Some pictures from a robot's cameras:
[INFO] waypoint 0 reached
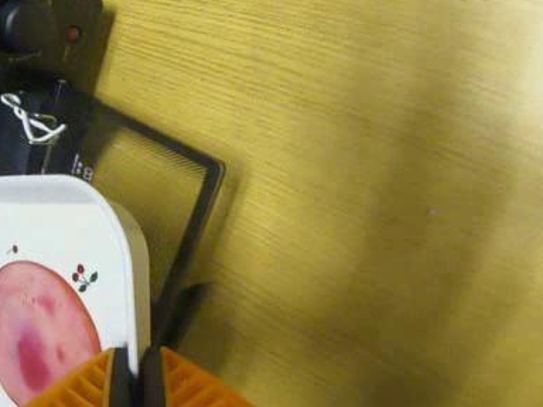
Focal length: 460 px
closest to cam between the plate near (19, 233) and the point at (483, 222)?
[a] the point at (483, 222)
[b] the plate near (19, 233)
[b]

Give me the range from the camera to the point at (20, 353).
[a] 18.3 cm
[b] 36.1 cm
[a]

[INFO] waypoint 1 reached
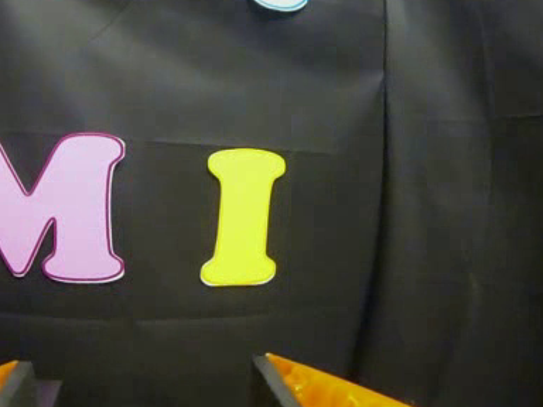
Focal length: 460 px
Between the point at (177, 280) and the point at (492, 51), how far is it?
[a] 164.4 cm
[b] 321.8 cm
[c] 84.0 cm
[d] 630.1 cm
[c]

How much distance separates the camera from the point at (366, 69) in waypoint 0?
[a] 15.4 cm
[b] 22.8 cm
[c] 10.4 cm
[b]

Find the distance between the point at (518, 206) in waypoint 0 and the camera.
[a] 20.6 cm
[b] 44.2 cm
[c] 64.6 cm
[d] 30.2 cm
[a]

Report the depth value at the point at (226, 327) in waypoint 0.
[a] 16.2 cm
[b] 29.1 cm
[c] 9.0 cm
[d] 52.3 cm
[b]

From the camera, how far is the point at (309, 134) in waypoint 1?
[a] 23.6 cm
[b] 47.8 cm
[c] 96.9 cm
[c]

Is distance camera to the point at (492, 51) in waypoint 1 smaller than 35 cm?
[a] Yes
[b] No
[b]

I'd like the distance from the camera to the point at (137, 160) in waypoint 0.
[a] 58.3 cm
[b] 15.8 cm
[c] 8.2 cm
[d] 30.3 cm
[d]

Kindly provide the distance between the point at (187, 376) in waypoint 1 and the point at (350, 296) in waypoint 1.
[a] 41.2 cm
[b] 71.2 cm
[a]

